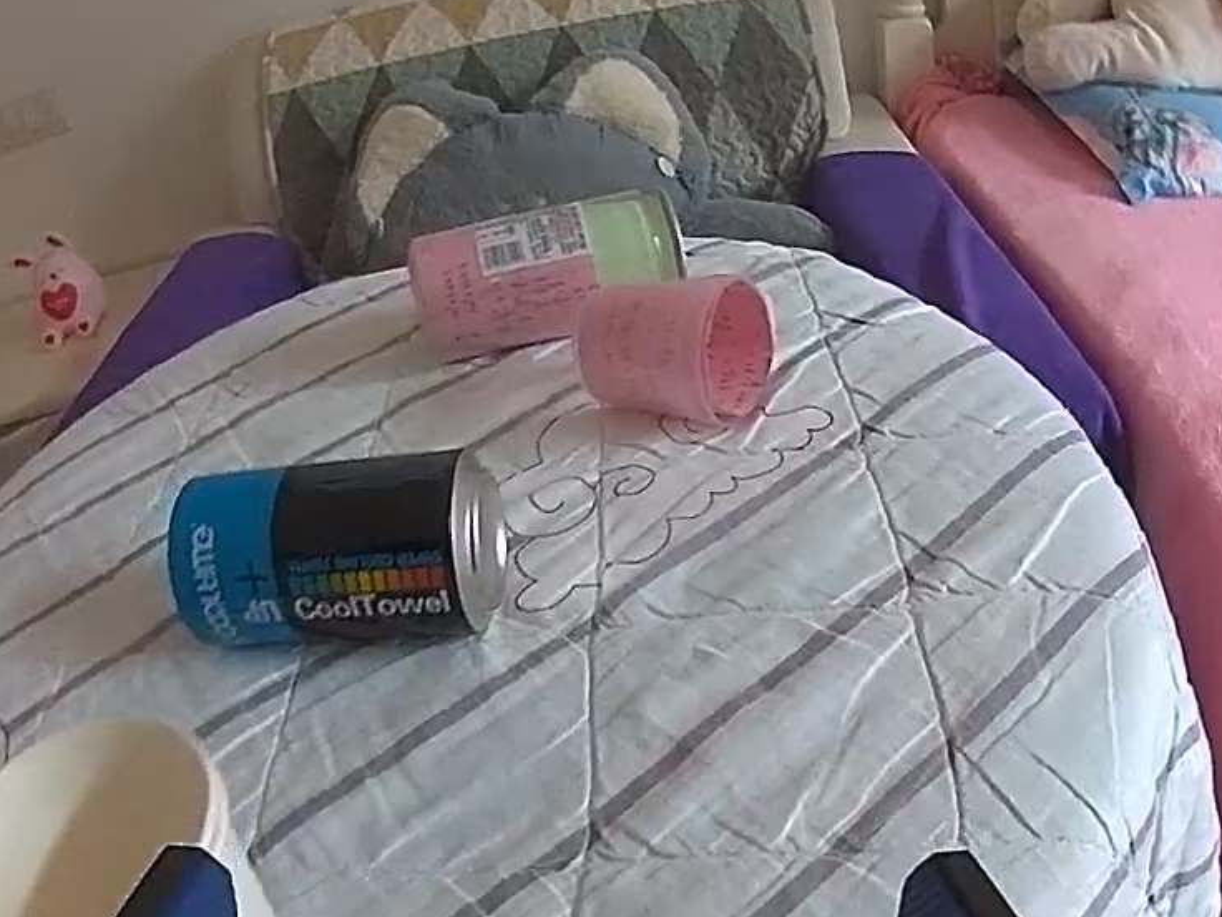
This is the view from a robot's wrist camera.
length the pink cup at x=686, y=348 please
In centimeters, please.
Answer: 8.6 centimeters
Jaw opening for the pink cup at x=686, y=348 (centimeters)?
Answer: 5.6 centimeters
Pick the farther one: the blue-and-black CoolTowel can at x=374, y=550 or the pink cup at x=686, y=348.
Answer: the pink cup
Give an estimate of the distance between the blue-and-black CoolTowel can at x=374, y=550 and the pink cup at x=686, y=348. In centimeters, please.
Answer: 15.7 centimeters
